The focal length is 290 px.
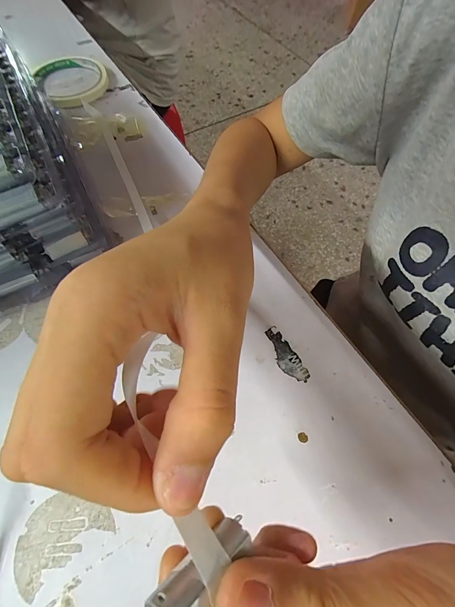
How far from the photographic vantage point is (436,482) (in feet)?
0.60

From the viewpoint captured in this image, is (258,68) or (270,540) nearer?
(270,540)

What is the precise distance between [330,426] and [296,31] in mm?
2444

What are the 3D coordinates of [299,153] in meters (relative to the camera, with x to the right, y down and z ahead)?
(0.067, -0.141, 0.272)

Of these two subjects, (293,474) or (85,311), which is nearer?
(85,311)

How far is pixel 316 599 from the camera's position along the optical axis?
0.232 ft

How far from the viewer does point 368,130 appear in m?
0.23

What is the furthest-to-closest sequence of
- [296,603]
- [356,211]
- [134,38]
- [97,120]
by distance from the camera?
[356,211] → [134,38] → [97,120] → [296,603]

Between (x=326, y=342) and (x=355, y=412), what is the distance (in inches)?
2.07

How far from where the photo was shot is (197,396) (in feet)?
0.25

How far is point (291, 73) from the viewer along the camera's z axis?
165.3cm

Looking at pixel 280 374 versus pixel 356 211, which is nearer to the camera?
pixel 280 374

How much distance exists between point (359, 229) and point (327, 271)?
26.2cm

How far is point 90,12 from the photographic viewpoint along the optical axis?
581 mm

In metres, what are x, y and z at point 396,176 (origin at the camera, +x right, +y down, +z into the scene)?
(0.131, -0.099, 0.225)

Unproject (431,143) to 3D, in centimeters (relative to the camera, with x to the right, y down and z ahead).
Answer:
(13.6, -10.7, 19.3)

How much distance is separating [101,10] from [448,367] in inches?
32.47

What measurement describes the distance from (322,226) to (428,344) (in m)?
1.08

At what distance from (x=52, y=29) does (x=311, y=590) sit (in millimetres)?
730

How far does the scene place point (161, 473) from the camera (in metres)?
0.07

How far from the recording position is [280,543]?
0.10 meters

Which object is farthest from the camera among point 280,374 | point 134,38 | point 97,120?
point 134,38

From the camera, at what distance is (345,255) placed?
45.83 inches
